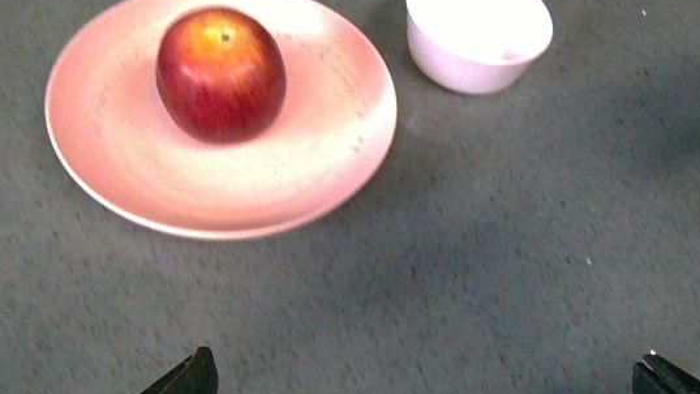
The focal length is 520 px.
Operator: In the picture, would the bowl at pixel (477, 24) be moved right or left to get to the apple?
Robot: Left
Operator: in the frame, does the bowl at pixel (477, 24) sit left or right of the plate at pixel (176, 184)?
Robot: Right
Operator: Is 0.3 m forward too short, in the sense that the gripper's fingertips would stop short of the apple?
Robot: Nope
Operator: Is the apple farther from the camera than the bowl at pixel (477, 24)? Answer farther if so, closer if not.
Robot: Closer
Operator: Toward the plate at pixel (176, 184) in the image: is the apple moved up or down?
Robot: Down
